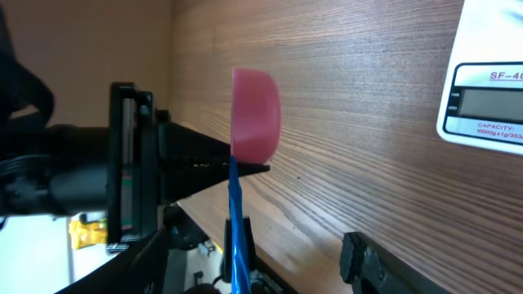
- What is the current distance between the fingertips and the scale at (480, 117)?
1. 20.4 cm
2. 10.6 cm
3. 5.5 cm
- 1
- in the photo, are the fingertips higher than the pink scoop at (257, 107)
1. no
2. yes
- 1
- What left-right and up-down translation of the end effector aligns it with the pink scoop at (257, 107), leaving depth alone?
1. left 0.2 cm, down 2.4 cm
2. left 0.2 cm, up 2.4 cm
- 2
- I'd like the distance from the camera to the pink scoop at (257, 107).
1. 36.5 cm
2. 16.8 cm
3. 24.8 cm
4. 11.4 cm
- 2
